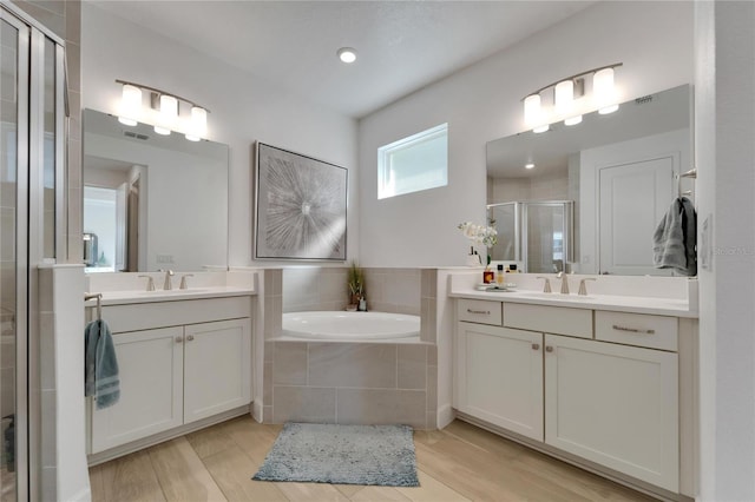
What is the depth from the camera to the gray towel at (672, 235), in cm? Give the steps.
Edge pixels: (683, 195), (682, 275)
True span across the line of sight ≈ 37.1 cm
Span in pixels = √((683 - 682)² + (275 - 195)²) = 80 px
Focal length ≈ 320 px
Depth = focal length × true span / span in pixels = 320 × 37.1 / 80 = 148.4 cm
